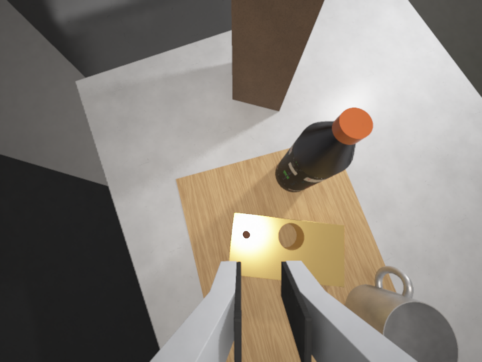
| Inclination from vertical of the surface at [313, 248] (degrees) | 90 |
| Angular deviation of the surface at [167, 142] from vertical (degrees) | 90 |
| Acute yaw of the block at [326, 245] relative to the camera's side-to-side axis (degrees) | 6 |
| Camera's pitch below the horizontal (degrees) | 78 |
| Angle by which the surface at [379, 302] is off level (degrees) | 86 |
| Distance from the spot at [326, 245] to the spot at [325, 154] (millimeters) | 159 |
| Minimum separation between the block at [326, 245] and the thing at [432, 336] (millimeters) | 29 |
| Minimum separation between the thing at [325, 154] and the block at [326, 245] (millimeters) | 48 |
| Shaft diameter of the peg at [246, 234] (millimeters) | 11 |
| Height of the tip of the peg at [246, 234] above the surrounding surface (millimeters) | 12 |
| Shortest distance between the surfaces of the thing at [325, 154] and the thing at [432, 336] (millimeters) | 154 |
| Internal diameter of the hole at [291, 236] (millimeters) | 40 |
